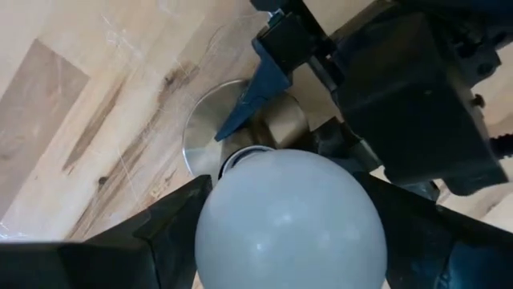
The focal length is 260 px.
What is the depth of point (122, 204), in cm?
22.9
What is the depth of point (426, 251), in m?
0.066
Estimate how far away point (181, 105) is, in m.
0.208
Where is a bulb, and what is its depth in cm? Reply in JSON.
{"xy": [291, 235], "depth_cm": 6.7}
